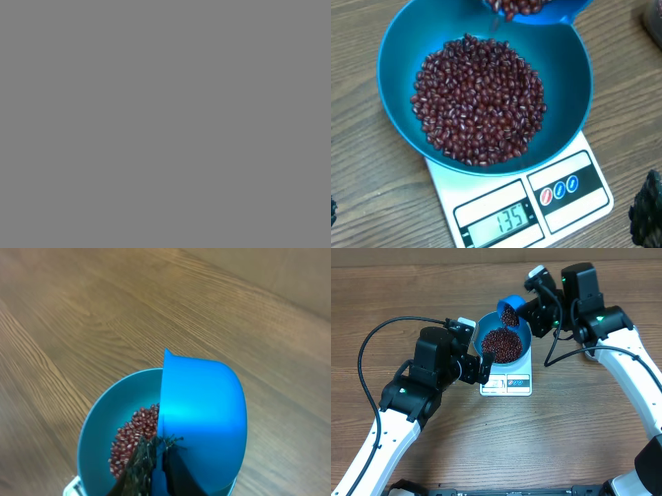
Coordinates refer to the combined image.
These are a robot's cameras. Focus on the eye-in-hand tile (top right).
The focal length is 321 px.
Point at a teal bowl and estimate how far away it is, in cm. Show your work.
Pixel: (395, 73)
Endpoints: (380, 43), (581, 127)
Apparent size = √((581 − 380)² + (127 − 43)²) = 218 px
Actual size ≈ 16.3 cm
Distance = focal length × actual size ÷ apparent size = 321 × 16.3 ÷ 218 = 24.0 cm
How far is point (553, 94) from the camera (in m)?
0.296
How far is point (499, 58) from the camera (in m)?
0.310
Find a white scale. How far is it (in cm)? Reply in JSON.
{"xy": [568, 185], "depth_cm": 30.0}
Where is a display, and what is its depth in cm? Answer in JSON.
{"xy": [504, 219], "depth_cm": 28.0}
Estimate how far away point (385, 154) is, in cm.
30.5
